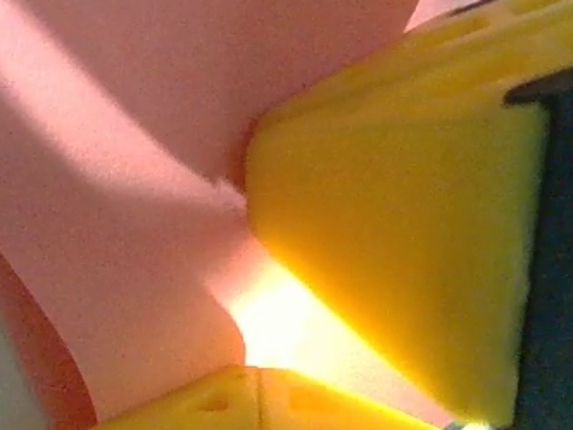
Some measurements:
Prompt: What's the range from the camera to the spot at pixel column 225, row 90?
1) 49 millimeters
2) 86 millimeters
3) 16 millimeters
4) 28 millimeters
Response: 2)

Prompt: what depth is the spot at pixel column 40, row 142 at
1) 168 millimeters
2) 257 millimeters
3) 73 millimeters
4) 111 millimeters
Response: 3)

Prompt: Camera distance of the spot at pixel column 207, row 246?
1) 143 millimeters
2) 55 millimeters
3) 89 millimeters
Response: 3)

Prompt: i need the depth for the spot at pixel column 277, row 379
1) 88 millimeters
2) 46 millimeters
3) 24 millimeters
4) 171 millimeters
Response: 1)

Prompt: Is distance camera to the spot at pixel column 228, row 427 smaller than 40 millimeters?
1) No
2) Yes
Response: 1)

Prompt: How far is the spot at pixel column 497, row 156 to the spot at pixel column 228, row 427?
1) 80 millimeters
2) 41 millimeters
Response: 2)

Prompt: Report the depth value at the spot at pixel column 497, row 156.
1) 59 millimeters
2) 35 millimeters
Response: 1)

